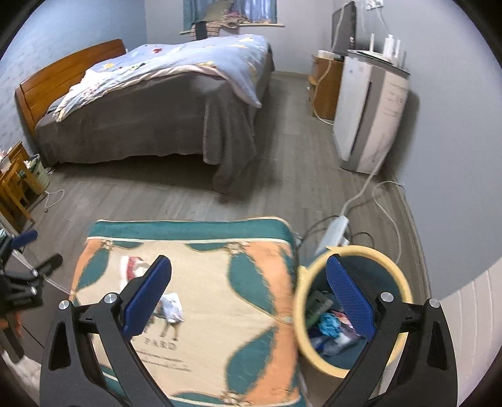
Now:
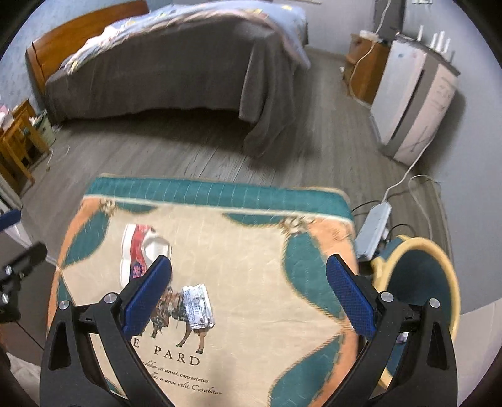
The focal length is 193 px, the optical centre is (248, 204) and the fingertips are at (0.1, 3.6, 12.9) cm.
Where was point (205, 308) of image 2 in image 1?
[177, 308]
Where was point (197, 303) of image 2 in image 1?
[172, 305]
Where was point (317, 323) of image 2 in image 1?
[254, 316]
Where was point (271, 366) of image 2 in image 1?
[224, 348]
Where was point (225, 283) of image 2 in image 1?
[189, 291]
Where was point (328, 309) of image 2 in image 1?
[261, 306]
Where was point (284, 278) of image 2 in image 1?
[228, 285]
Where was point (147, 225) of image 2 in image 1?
[136, 256]
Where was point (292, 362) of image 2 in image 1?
[238, 346]
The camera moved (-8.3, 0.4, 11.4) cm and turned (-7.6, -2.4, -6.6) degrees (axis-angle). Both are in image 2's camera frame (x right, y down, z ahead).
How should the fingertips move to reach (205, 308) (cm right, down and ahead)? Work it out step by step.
Match in image 1: (177, 308)
Lens distortion: too large to triangulate
Depth by eye ≈ 20.9 cm
Right of the camera ≈ -5.3 cm
Down from the camera ≈ 12.9 cm
From the fingertips = (right, down, depth) - fingertips = (-5.3, 12.9, 20.9) - (0.1, 3.6, 12.9) = (-5.4, 9.3, 8.0) cm
Between the fingers? no
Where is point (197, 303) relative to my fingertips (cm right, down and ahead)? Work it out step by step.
Match in image 1: (172, 305)
Lens distortion: too large to triangulate
Depth by eye ≈ 20.8 cm
Right of the camera ≈ -6.2 cm
Down from the camera ≈ 12.1 cm
From the fingertips = (right, down, depth) - fingertips = (-6.2, 12.1, 20.8) - (0.1, 3.6, 12.9) = (-6.3, 8.5, 7.9) cm
Between the fingers? no
